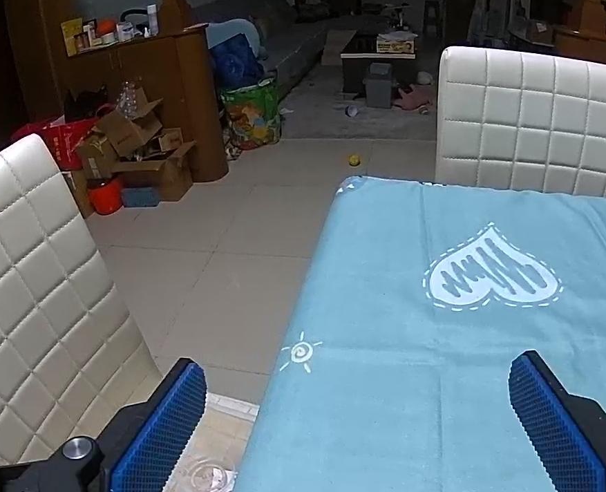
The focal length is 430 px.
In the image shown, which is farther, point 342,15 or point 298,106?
point 342,15

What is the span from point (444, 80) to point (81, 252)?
24.15 inches

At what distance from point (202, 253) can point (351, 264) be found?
1.449m

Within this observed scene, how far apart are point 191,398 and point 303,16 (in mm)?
5948

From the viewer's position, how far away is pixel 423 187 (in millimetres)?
631

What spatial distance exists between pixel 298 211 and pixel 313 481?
1.790 metres

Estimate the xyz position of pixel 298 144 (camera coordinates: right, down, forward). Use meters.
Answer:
(-0.039, -0.659, 2.701)

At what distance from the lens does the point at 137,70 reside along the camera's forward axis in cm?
204.4

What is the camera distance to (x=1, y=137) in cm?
254.2

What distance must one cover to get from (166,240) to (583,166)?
1780mm

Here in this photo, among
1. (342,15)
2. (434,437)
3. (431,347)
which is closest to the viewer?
(434,437)

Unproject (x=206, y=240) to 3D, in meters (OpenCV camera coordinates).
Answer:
(-0.451, -0.027, 1.942)

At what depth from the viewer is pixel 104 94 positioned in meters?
2.095

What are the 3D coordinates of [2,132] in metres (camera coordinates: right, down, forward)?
(-2.298, -0.827, 2.523)

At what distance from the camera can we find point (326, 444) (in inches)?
12.72

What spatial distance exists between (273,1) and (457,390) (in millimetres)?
5669

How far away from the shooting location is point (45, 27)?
186.6 cm

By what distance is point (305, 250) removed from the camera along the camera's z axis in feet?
5.913

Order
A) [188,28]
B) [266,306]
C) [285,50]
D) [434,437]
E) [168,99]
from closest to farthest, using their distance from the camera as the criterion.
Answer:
[434,437] → [266,306] → [188,28] → [168,99] → [285,50]

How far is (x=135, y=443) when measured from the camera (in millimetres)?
79

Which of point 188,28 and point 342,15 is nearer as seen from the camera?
point 188,28

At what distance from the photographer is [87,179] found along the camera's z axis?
2.171m

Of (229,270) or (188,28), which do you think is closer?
(229,270)
